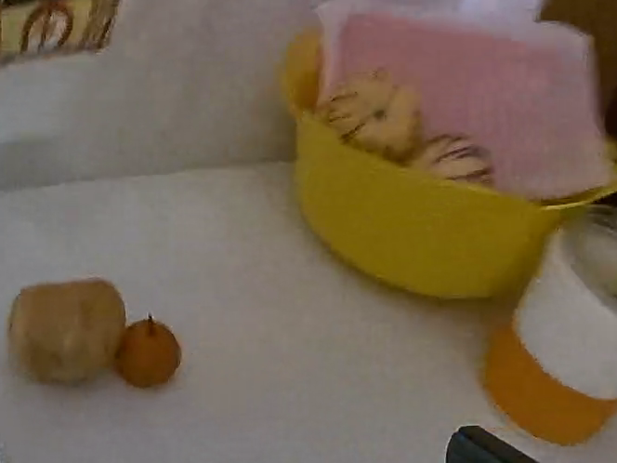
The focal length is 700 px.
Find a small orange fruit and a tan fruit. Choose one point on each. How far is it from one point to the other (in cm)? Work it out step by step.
Small orange fruit: at (149, 356), depth ≈ 29.7 cm
Tan fruit: at (66, 331), depth ≈ 27.1 cm
Gap in the image plane ≈ 3.3 cm
Depth gap = 29.7 − 27.1 = 2.6 cm
Straight-line distance = √(gap in the image plane² + depth gap²) = √(3.3² + 2.6²) = 4.2 cm
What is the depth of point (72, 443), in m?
0.273
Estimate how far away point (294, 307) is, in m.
0.371
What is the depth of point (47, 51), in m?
0.343
